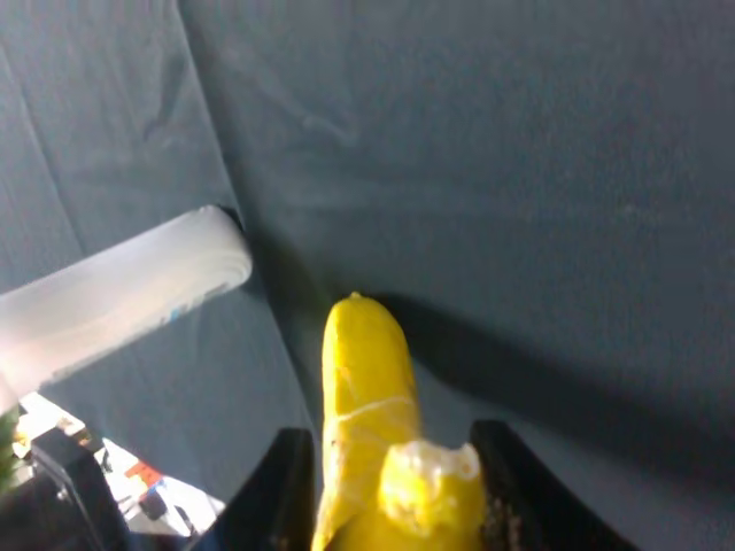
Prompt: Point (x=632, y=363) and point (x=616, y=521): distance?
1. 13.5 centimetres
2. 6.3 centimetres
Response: 2.

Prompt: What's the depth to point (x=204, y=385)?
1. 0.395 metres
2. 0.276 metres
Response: 1.

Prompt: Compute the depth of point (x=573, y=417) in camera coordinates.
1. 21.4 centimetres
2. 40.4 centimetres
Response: 1.

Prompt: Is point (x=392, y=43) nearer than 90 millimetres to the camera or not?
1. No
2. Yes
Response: 1.

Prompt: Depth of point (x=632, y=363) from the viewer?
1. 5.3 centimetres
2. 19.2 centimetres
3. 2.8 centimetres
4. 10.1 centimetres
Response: 2.

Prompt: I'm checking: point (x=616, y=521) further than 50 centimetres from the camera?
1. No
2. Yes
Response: 1.

